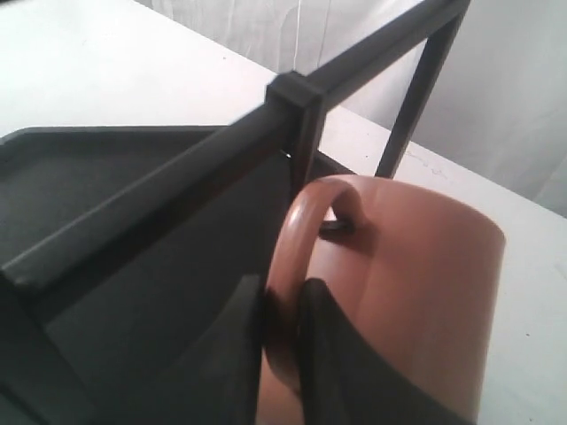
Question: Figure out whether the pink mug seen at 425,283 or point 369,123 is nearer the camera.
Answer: Between point 369,123 and the pink mug seen at 425,283, the one closer to the camera is the pink mug seen at 425,283.

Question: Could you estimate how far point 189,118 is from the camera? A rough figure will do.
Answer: The z-distance from the camera to point 189,118 is 63 centimeters.

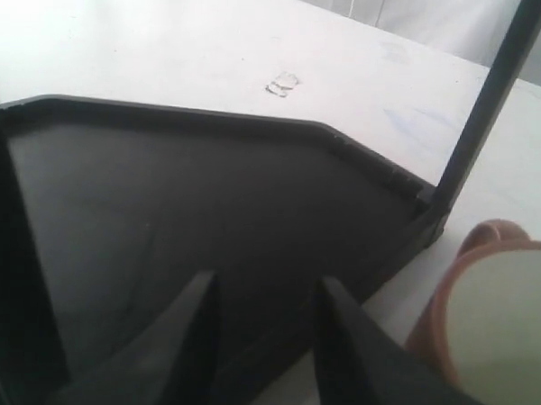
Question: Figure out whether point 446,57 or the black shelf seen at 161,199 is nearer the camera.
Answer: Between the black shelf seen at 161,199 and point 446,57, the one closer to the camera is the black shelf seen at 161,199.

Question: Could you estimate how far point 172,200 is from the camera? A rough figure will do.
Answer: The z-distance from the camera to point 172,200 is 26 centimeters.

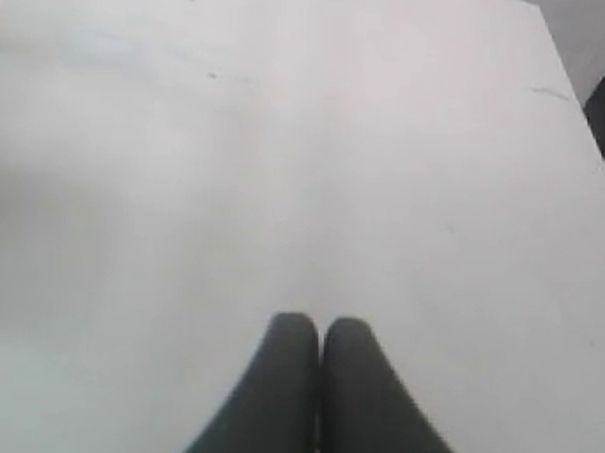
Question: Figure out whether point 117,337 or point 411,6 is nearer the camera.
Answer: Between point 411,6 and point 117,337, the one closer to the camera is point 117,337.

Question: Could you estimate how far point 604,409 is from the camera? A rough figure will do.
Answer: The z-distance from the camera to point 604,409 is 36 centimeters.

